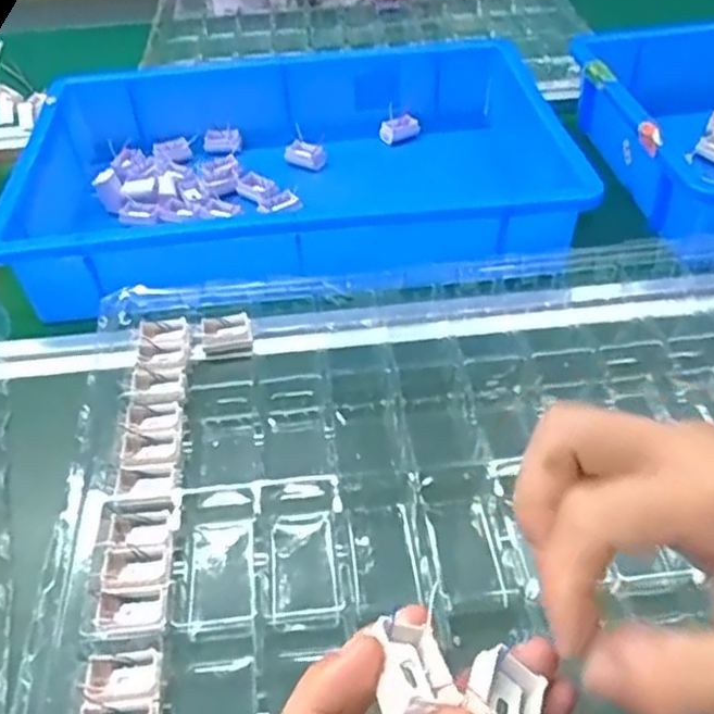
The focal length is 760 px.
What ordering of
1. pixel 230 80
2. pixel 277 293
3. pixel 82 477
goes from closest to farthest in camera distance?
pixel 82 477 < pixel 277 293 < pixel 230 80

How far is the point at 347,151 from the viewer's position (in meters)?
0.744

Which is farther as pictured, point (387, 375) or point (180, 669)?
point (387, 375)

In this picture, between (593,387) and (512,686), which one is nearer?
(512,686)

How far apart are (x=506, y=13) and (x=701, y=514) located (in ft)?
2.914

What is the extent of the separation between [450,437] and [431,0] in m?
0.754

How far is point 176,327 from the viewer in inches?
20.54

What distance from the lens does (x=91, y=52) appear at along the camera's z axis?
37.70 inches

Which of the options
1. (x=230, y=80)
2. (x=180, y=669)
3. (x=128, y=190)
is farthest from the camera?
(x=230, y=80)

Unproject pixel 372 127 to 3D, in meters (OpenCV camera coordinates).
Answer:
(0.015, -0.228, 0.759)

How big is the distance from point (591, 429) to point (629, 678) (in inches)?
2.79

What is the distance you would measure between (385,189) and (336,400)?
31.5cm

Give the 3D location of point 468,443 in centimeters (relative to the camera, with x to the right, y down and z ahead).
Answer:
(7.1, 5.5, 48.5)

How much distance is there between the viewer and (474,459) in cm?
48.6

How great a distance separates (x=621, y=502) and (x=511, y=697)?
76 millimetres

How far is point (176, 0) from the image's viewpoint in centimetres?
99.6

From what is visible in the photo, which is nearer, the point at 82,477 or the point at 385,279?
the point at 82,477

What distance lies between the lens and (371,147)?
2.464 feet

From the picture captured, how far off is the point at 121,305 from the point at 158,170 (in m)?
0.234

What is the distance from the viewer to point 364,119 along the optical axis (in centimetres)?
75.8

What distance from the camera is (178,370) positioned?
1.603ft

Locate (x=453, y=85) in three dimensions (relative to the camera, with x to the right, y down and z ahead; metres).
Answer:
(0.095, -0.266, 0.748)

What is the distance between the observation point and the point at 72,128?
2.318 feet
